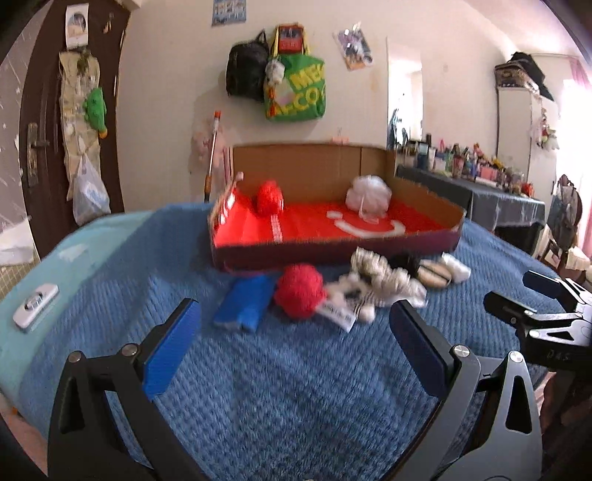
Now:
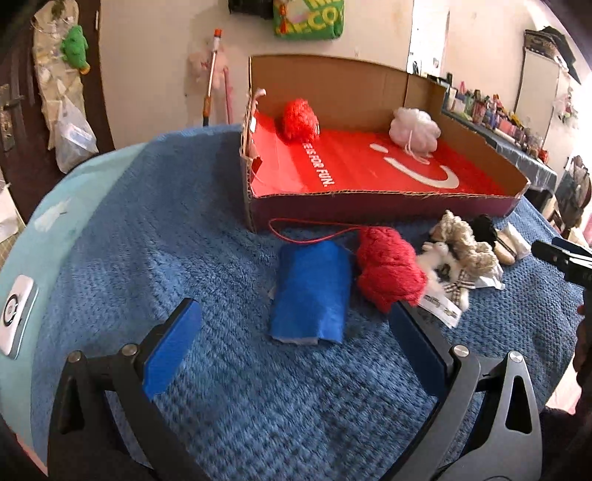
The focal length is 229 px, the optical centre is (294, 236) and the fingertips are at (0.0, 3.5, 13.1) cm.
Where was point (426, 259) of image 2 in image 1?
[337, 285]
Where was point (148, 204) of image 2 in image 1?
[151, 252]
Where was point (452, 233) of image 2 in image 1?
[362, 265]
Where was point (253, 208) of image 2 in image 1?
[215, 254]
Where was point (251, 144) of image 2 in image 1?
[218, 215]
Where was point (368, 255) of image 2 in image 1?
[282, 280]
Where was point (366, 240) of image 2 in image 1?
[286, 272]
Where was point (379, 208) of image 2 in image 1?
[307, 254]
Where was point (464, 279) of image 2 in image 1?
[369, 298]
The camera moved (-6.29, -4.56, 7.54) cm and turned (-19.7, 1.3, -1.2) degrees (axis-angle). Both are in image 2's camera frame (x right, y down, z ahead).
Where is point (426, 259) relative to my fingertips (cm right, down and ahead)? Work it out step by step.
Match in image 1: (337, 285)
Lens distortion: too large to triangulate
Depth by eye ≈ 15.4 cm
Right of the camera ≈ 10.2 cm
Down from the camera ≈ 1.8 cm
From the fingertips = (right, down, depth) − fingertips = (10.2, 1.8, 15.4) − (0.0, 3.5, 13.1) = (10.2, -1.7, 2.3) cm
Between the fingers? no
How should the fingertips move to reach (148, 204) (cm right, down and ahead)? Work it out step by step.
Match in image 1: (151, 252)
Lens distortion: too large to triangulate
Depth by eye ≈ 19.9 cm
Right of the camera ≈ -15.0 cm
Down from the camera ≈ -3.3 cm
From the fingertips = (right, down, depth) − fingertips = (-15.0, -3.3, 19.9) − (0.0, 3.5, 13.1) = (-15.0, -6.8, 6.8) cm
Between the fingers? no
